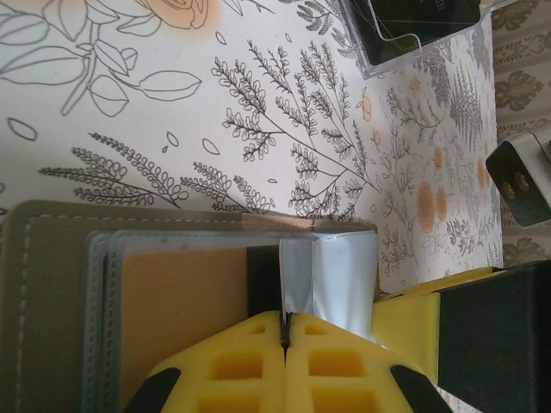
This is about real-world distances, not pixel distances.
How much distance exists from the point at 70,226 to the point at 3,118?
2.5 centimetres

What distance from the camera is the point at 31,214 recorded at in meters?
0.068

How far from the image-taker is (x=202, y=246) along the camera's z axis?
9.6 centimetres

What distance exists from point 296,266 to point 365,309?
53 millimetres

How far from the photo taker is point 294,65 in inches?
5.45

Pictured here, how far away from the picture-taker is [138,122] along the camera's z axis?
8.7 cm

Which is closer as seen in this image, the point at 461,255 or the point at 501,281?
the point at 501,281

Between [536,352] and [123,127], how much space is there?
0.154 m

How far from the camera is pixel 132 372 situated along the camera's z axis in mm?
77

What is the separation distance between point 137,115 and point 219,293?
0.178ft

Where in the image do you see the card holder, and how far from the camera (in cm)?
[52,284], 6.9 cm

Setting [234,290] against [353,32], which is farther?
[353,32]

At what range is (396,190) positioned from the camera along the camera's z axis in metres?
0.212

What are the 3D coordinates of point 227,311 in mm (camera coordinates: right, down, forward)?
(-15, 31, 100)

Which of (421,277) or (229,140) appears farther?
(421,277)

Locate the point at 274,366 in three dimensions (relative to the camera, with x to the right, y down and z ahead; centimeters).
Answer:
(-0.1, 3.0, 6.3)

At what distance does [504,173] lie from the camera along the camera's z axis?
0.169 meters

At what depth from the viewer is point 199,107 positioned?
0.102 metres
